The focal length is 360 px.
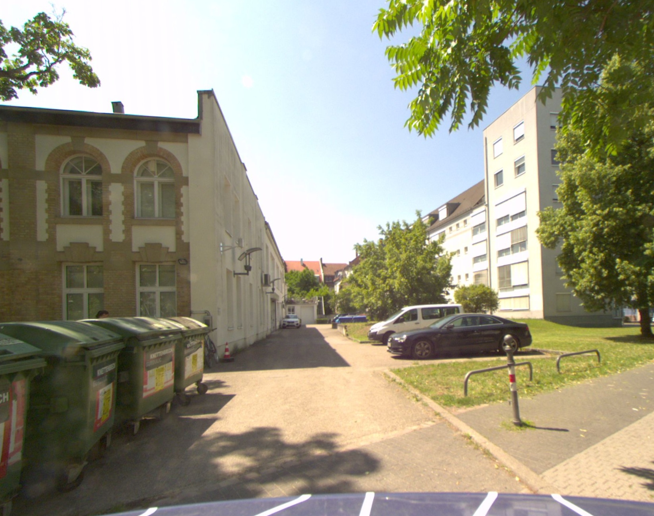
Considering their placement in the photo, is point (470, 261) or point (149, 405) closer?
point (149, 405)

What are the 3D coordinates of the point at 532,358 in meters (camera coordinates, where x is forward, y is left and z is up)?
(10.23, -6.41, -3.07)

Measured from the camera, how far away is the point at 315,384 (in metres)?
7.83

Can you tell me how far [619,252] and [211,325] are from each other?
15420 millimetres

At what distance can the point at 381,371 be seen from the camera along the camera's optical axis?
356 inches

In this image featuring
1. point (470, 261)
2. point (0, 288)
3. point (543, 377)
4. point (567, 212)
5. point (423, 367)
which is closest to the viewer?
point (543, 377)

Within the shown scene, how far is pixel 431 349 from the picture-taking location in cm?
1030

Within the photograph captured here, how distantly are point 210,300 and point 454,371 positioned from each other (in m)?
8.01

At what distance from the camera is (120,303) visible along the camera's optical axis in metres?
12.1

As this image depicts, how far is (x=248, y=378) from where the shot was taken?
8986 millimetres

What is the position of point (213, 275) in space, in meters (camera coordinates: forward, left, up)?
(12.28, 3.53, -0.63)

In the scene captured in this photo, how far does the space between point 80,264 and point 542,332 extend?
75.0 feet

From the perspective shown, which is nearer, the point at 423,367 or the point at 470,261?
the point at 423,367

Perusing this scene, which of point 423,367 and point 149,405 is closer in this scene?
point 149,405

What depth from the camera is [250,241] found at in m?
21.1

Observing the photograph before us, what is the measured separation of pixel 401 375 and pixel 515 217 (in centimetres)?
3021

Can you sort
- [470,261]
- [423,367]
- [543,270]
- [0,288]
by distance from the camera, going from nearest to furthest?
[423,367] < [0,288] < [543,270] < [470,261]

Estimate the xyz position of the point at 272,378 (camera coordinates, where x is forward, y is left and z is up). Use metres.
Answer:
(8.89, 1.31, -3.02)

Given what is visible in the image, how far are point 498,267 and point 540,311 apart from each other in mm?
7087

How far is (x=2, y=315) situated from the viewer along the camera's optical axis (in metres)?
11.9

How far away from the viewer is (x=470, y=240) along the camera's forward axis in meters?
39.5

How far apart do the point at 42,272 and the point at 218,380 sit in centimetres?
719

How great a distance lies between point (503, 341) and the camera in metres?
10.2
